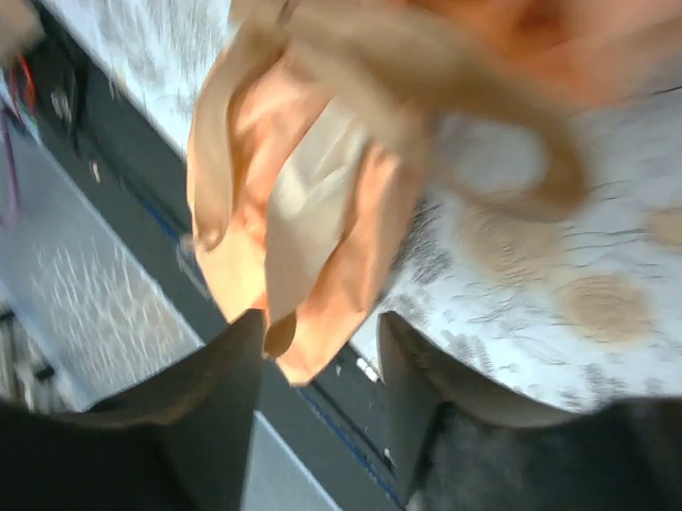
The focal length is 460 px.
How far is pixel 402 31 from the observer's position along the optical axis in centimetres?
11.0

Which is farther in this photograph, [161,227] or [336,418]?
[161,227]

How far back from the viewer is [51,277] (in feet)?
1.630

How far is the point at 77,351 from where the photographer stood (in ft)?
1.768

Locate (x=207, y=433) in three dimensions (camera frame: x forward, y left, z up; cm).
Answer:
(7.9, 2.3, -3.1)

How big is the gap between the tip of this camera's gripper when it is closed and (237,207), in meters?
0.062

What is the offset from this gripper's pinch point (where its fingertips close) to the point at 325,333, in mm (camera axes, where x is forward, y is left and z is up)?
(87, 2, -20)

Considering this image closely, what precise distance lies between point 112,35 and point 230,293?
7.03 inches

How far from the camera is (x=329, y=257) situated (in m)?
0.208

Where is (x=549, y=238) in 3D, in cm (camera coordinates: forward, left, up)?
(17.1, -7.6, 0.6)

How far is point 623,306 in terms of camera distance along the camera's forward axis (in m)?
0.164

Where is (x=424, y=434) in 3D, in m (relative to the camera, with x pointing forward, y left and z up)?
(0.086, -0.015, -0.033)

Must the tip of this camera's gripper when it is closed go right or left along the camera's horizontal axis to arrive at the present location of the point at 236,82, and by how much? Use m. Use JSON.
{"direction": "left", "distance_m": 0.028}

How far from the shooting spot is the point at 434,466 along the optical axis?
7.8 centimetres

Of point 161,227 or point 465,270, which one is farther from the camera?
point 161,227

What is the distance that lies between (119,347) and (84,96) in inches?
9.77

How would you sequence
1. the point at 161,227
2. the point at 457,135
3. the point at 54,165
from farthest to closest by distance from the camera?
the point at 54,165 → the point at 161,227 → the point at 457,135

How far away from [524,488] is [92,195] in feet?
1.270

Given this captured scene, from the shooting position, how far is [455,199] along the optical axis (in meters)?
0.187

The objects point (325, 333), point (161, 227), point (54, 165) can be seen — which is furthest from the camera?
point (54, 165)

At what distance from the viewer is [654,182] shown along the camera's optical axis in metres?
0.145

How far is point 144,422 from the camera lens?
0.055 meters

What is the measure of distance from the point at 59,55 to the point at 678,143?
35.3 centimetres

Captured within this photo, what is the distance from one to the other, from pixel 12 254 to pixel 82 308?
0.172 meters

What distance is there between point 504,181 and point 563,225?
26 mm

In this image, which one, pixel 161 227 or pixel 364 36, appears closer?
pixel 364 36

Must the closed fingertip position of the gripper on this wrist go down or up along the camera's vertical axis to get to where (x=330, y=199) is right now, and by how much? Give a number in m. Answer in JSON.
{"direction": "up", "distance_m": 0.041}
